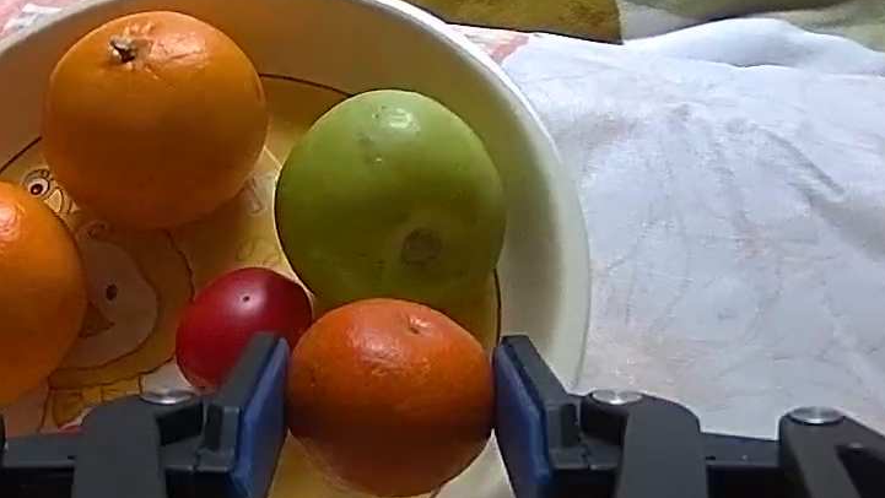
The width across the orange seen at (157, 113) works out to 5.8 centimetres.
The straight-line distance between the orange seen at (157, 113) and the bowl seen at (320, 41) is 6.4 centimetres.
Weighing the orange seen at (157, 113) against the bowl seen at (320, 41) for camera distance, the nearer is the orange.
